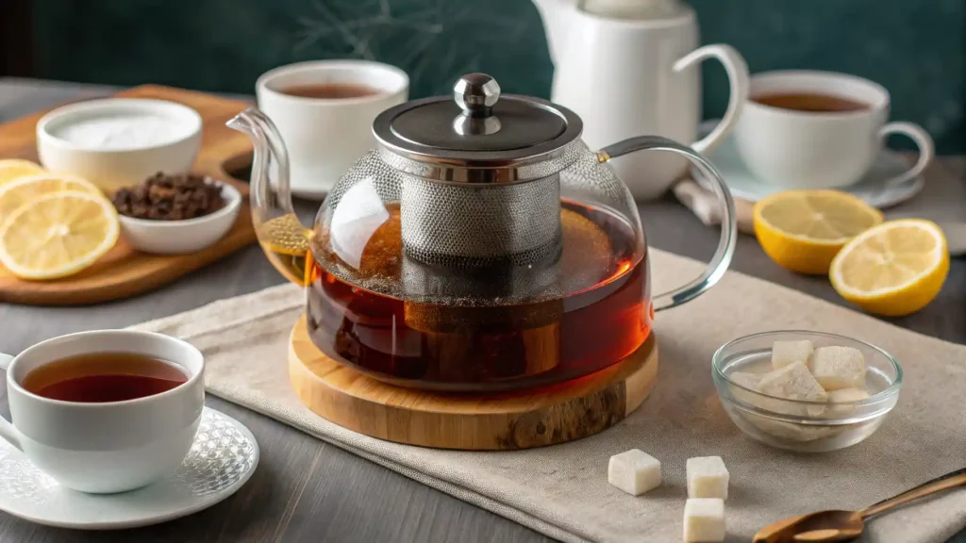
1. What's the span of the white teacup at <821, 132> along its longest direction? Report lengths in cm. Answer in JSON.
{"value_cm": 11.9}
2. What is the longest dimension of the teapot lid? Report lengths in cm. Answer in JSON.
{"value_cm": 9.1}
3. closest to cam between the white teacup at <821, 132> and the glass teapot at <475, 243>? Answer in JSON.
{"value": "glass teapot"}
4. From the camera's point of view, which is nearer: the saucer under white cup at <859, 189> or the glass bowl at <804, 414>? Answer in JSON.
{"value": "glass bowl"}
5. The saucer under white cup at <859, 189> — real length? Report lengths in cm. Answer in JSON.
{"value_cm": 14.6}
